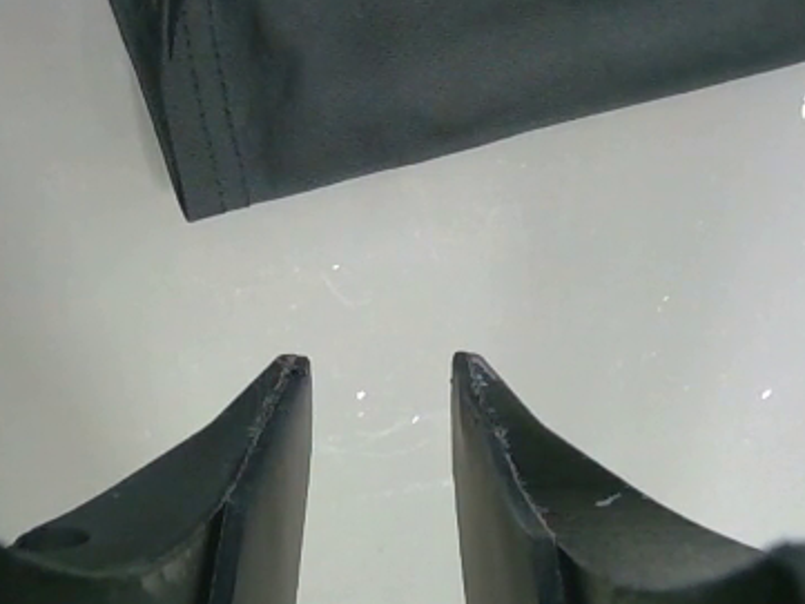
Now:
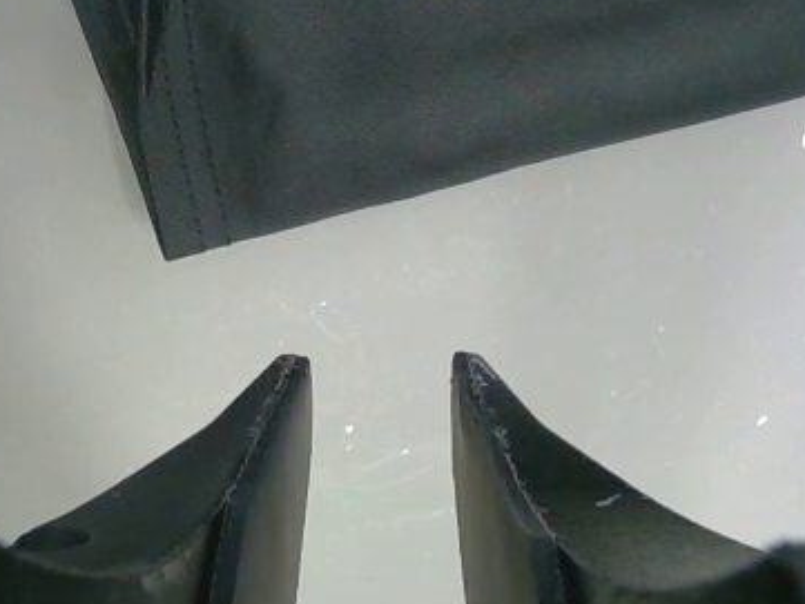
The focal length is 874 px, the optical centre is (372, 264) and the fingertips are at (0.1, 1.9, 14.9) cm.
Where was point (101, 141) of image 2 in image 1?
[124, 106]
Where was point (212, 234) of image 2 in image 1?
[232, 196]
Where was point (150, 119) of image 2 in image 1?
[172, 83]
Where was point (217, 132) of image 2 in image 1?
[236, 96]
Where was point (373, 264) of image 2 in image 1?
[385, 229]
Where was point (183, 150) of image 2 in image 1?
[204, 113]
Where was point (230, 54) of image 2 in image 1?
[248, 20]
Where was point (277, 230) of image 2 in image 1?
[294, 193]
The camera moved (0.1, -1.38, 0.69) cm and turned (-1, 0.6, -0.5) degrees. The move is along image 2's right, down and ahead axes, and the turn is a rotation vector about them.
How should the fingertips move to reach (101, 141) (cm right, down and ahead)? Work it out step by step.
In image 1: (124, 106)
Lens distortion: small
With the camera's turn undone = (124, 106) rotated by (1, -0.6, 0.5) degrees = (115, 87)
Shift in y = 87 - 141 = -54 px
Pixels from centre = 87 - 264 = -177 px
Depth = (focal length × move down - pixels from centre × move ahead) / shift = (874 × (-1.38) - (-177) × 0.69) / (-54) = (-1206.12 - (-122.13)) / (-54) = -1083.99 / (-54) = 20.1 cm
Right of the camera = (x - centre x) × depth / focal length = (101 - 372) × 20.1 / 874 = -6.2 cm
Down from the camera = (y - centre y) × depth / focal length = (141 - 264) × 20.1 / 874 = -2.8 cm
Offset = (right, down, depth) - fingertips = (-6.2, -2.8, 20.1) - (0.1, 1.9, 14.9) = (-6.3, -4.7, 5.2) cm
Is that point where the fingertips would close? no
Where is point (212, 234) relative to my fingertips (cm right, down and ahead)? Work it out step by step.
In image 1: (232, 196)
Lens distortion: small
With the camera's turn undone = (232, 196) rotated by (1, -0.6, 0.5) degrees = (223, 179)
Shift in y = 179 - 234 = -55 px
Pixels from centre = 179 - 264 = -85 px
Depth = (focal length × move down - pixels from centre × move ahead) / shift = (874 × (-1.38) - (-85) × 0.69) / (-55) = (-1206.12 - (-58.65)) / (-55) = -1147.47 / (-55) = 20.9 cm
Right of the camera = (x - centre x) × depth / focal length = (212 - 372) × 20.9 / 874 = -3.8 cm
Down from the camera = (y - centre y) × depth / focal length = (234 - 264) × 20.9 / 874 = -0.7 cm
Offset = (right, down, depth) - fingertips = (-3.8, -0.7, 20.9) - (0.1, 1.9, 14.9) = (-3.9, -2.6, 6.0) cm
Is that point where the fingertips would close? no
